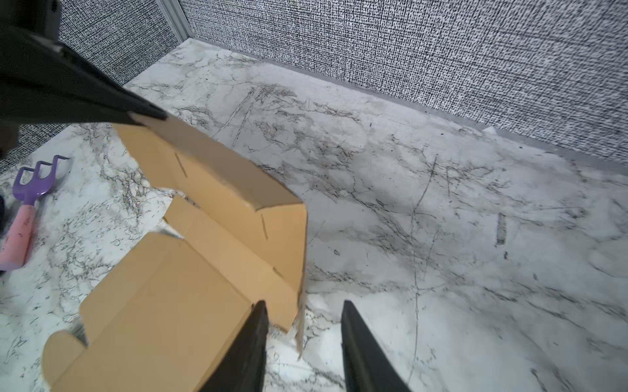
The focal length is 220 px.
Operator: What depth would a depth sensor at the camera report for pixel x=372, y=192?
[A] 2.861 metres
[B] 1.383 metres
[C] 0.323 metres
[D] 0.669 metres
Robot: [C]
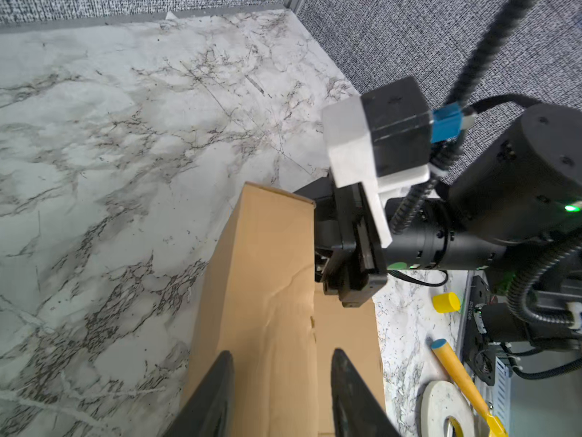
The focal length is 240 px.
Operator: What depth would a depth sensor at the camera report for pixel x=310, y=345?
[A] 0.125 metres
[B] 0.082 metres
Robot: [A]
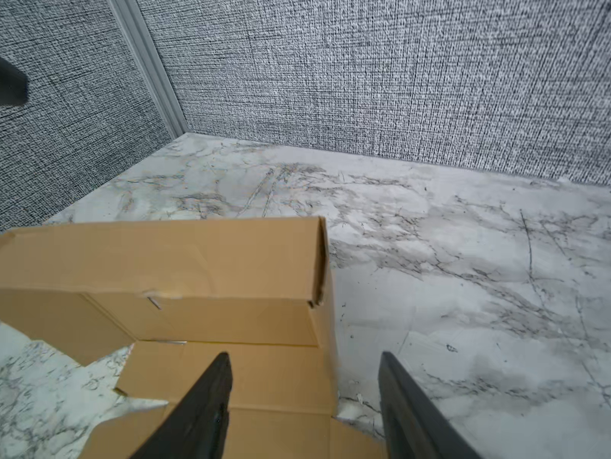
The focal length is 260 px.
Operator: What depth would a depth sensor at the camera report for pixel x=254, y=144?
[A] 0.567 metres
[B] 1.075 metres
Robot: [A]
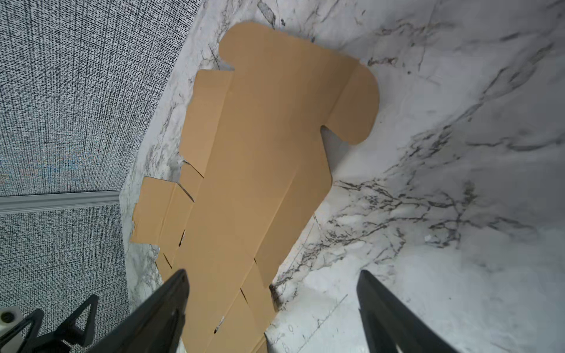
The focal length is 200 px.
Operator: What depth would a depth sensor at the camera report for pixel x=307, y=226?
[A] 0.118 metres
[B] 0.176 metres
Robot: [B]
